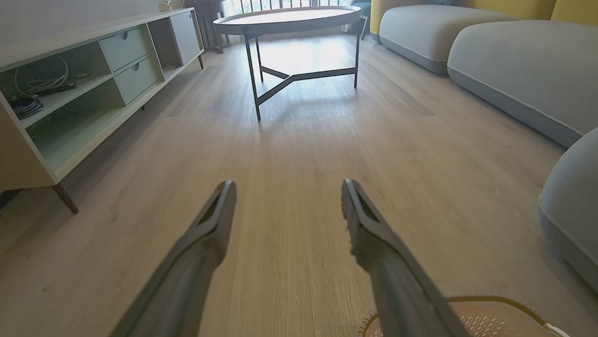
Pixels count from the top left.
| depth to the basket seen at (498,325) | 17.1 inches |
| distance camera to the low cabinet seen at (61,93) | 35.8 inches |
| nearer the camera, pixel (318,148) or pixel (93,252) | pixel (93,252) |
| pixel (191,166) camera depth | 43.2 inches |
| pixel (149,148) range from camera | 49.2 inches |
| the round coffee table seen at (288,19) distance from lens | 45.7 inches |
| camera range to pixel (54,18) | 45.9 inches |
